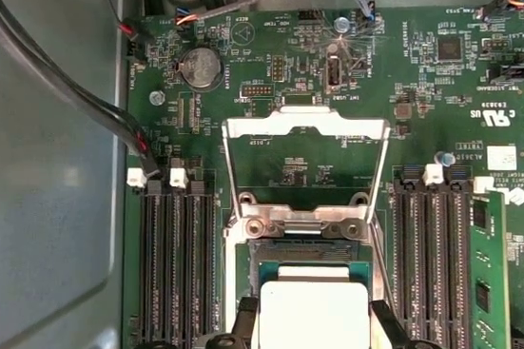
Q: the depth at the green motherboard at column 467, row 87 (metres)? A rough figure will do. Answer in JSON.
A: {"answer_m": 0.18}
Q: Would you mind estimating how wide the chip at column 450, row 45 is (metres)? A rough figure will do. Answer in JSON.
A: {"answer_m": 0.01}
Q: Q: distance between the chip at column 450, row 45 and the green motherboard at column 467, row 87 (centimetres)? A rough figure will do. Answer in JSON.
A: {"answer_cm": 2}
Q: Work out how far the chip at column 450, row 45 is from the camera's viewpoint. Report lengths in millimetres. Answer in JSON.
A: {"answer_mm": 179}
